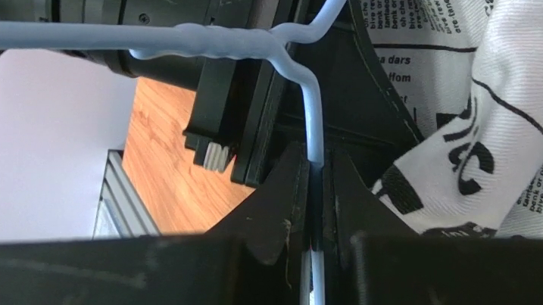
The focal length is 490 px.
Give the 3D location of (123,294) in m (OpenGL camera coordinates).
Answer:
(-0.010, -0.009, -0.034)

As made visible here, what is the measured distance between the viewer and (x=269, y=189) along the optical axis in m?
0.11

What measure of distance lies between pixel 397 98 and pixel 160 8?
8.7 centimetres

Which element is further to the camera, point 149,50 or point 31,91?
point 31,91

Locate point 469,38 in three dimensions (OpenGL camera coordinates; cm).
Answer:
(7.7, 4.4, -17.9)

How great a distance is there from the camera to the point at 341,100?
0.562ft

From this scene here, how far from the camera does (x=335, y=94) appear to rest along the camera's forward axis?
6.72 inches

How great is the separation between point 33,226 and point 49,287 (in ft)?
2.47

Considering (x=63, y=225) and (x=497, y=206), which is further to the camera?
(x=63, y=225)

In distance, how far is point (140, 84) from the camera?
626 millimetres

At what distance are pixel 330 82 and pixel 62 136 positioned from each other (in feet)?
1.97

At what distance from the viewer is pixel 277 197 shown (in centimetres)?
10.3

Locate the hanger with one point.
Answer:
[71,35]

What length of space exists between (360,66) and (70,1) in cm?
10.0

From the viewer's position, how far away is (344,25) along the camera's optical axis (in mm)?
164

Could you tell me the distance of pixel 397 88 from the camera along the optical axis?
0.20 m

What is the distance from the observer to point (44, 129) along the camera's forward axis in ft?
2.21

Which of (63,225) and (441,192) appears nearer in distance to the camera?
(441,192)
